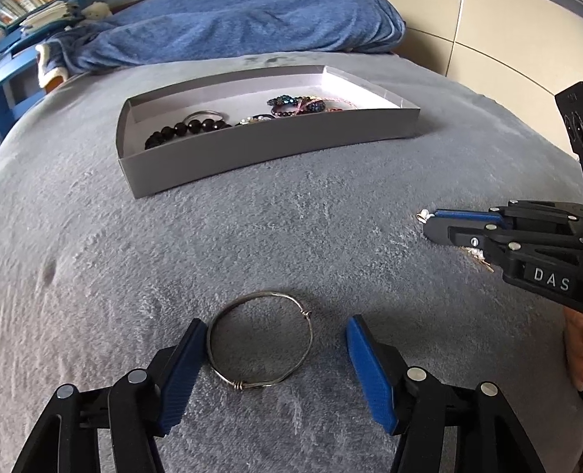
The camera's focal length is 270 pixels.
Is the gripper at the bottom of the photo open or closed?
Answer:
The gripper at the bottom is open, with its two fingertips apart.
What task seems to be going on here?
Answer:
Grippers seem to be picking up small pieces of jewelry from a table and sorting them into a tray.
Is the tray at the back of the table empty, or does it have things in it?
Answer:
It has things in it
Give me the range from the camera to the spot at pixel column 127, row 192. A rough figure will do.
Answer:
179 millimetres
